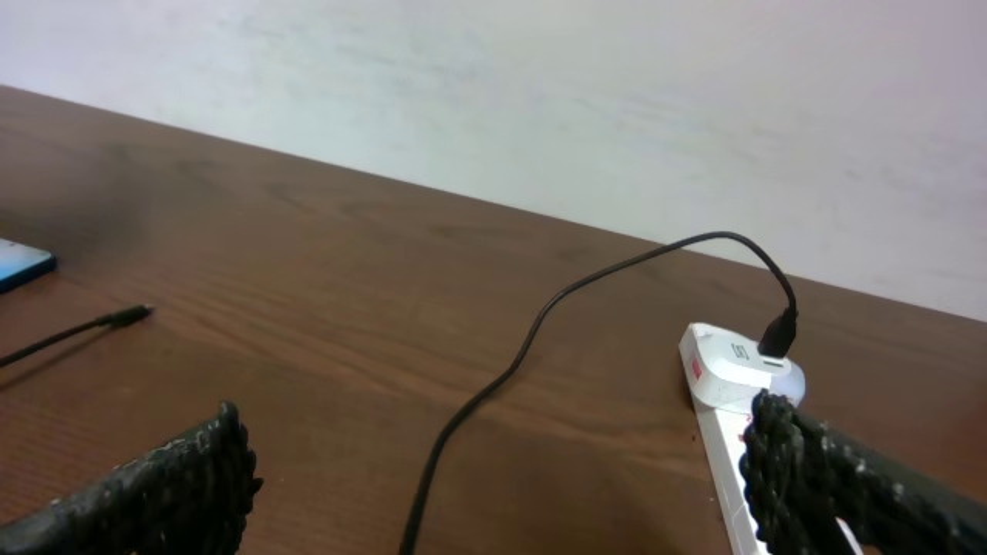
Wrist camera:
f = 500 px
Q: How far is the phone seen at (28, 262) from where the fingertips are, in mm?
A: 431 millimetres
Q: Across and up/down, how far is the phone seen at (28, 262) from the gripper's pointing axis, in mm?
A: 337 millimetres left and 71 millimetres down
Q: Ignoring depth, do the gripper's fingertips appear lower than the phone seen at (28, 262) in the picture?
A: yes
